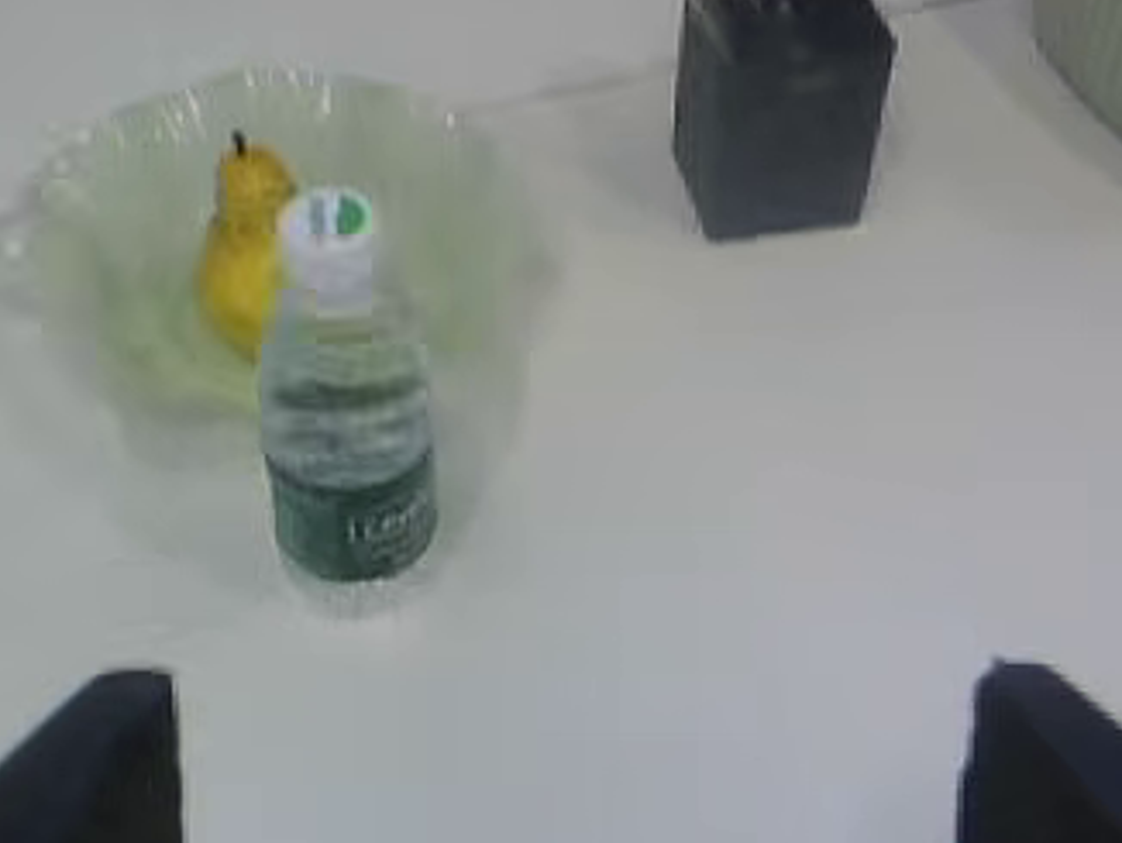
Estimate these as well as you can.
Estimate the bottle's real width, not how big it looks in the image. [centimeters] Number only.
5.5

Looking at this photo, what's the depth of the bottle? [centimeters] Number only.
54.2

